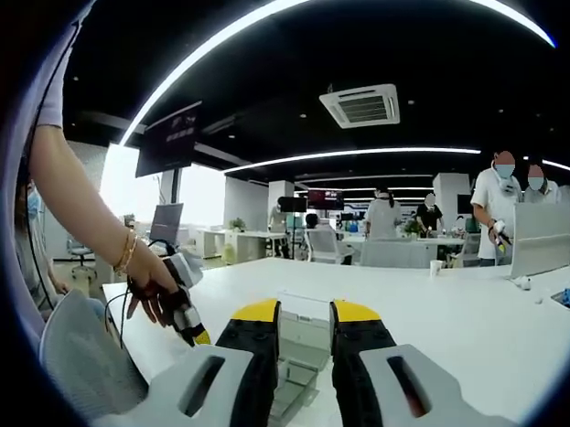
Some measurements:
What depth would a depth sensor at the camera report for the surface at (301, 220)?
14.9 feet

The surface at (202, 77): more than 10 feet from the lens or not? Reply YES or NO.
NO

Is the gap between the camera and the surface at (179, 261) smaller than 0.39 feet? Reply YES or NO.
NO

Tell which is farther away: the surface at (320, 208) or the surface at (237, 257).
The surface at (237, 257)

how far is it the surface at (301, 220) to the surface at (320, 208)
4.7 feet

What distance is the surface at (176, 346) from the camera at?
0.9 feet

So how far away from us is the surface at (363, 316) in this picture?
0.3 feet

